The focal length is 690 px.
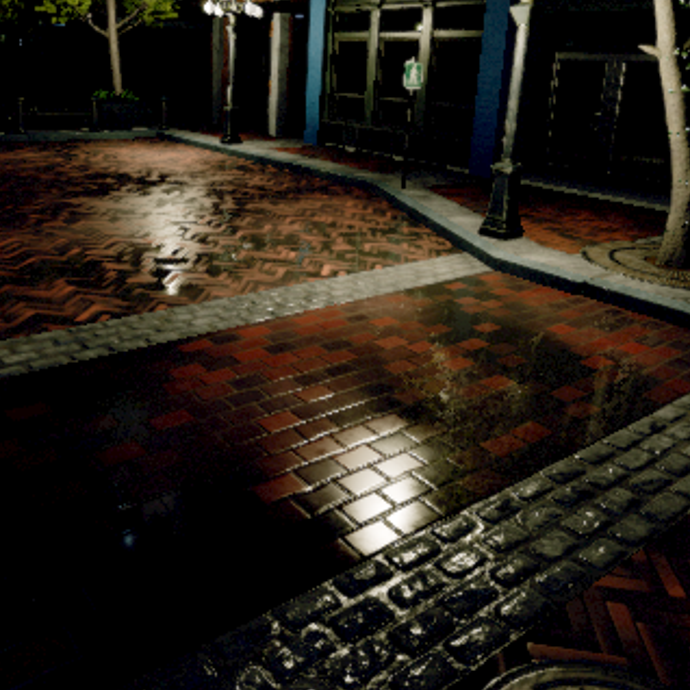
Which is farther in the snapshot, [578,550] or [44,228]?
[44,228]

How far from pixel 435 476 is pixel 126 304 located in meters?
3.16

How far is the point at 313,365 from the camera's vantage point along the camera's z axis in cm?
493

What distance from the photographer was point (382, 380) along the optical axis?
480 cm

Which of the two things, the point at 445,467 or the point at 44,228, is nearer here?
the point at 445,467

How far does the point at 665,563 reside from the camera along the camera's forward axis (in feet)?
11.1

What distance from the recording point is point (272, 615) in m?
2.85

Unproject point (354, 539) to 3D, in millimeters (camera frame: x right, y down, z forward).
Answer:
(25, 826, 3302)

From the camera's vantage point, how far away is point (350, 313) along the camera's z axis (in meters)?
5.93

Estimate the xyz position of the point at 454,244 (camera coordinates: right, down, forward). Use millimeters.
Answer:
(1283, -1253, 8361)

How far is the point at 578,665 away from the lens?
9.21 ft

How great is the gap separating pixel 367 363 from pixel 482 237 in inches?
149

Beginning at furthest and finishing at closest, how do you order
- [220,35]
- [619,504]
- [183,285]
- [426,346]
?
[220,35] → [183,285] → [426,346] → [619,504]

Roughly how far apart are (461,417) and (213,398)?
151 centimetres

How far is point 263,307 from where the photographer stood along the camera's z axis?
19.4 feet

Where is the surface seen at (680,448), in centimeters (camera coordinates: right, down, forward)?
(188, 53, 432)

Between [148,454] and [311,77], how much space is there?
1367 centimetres

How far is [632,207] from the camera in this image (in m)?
10.8

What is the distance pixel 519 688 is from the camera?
268cm

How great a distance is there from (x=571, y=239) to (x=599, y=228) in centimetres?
92

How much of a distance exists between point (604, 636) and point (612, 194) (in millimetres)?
9608

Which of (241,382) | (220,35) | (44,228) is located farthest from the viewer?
(220,35)

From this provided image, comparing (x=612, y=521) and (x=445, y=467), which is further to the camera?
(x=445, y=467)
